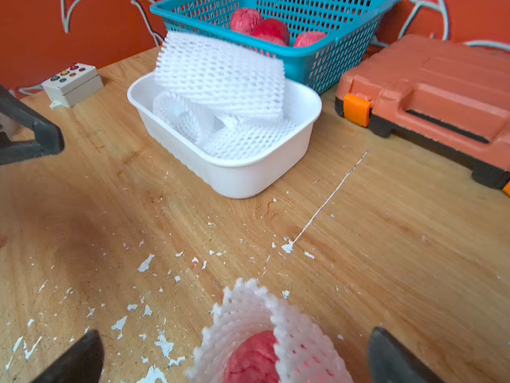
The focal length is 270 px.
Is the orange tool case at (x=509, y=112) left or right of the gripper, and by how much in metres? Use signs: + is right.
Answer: 0.280
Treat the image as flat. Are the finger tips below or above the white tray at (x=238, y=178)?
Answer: below
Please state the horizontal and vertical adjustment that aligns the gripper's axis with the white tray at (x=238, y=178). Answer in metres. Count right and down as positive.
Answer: (-0.001, 0.029)
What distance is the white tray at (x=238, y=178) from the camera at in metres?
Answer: 0.280
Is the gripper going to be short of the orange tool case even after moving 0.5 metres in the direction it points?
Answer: no
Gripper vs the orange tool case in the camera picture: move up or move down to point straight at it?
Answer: up
